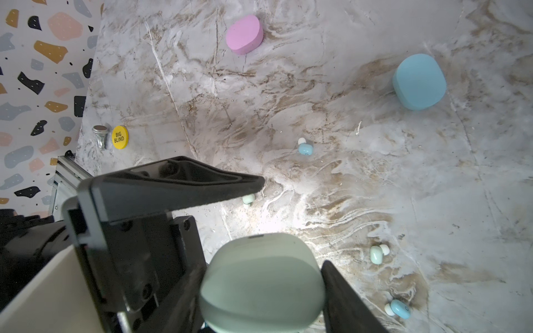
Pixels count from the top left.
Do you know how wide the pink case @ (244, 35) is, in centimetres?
I'd say 6.0 cm.

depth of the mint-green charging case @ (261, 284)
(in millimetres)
Depth: 82 mm.

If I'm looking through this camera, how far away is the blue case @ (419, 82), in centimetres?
21.4 cm.

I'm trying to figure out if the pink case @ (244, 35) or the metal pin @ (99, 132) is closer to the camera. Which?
the pink case

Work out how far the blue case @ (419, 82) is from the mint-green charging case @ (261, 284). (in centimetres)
The distance is about 26.3 cm.

